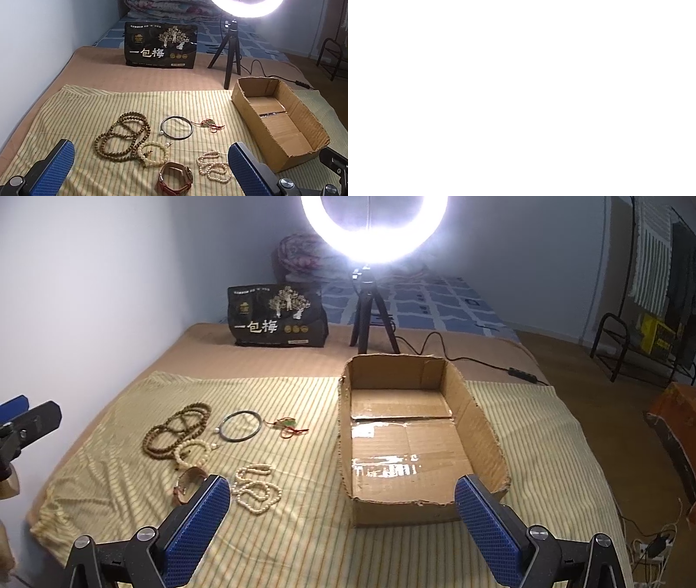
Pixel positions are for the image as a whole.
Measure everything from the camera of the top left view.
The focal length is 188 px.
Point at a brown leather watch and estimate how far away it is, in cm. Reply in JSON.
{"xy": [175, 179], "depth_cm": 29.6}
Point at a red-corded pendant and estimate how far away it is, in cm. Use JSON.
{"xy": [209, 123], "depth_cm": 39.7}
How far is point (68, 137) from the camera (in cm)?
36.2
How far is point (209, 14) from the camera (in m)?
1.189
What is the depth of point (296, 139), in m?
0.334
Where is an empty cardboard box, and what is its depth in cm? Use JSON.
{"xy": [277, 119], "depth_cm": 39.8}
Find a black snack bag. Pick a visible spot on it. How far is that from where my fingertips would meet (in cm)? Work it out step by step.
Where the fingertips would meet: pixel (148, 137), depth ≈ 13.1 cm
Black snack bag: pixel (160, 48), depth ≈ 59.1 cm
Ahead = object depth - fingertip depth = 59.1 - 13.1 = 46.0 cm
Right of the fingertips ≈ 3.5 cm
Down from the fingertips ≈ -16.4 cm
Total distance = sqrt(ahead^2 + right^2 + down^2) = sqrt(46.0^2 + 3.5^2 + (-16.4)^2) = 49.0 cm
